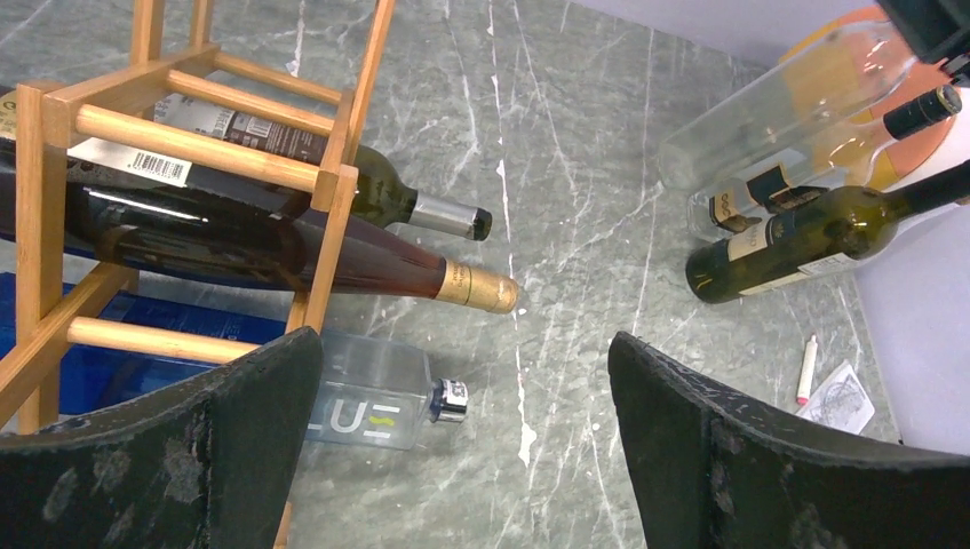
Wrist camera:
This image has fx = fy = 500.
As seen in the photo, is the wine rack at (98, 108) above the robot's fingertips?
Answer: yes
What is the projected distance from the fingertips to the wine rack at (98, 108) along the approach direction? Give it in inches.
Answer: 3.9 in
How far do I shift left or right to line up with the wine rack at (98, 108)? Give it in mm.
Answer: 153 mm left
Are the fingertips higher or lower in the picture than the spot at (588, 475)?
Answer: higher
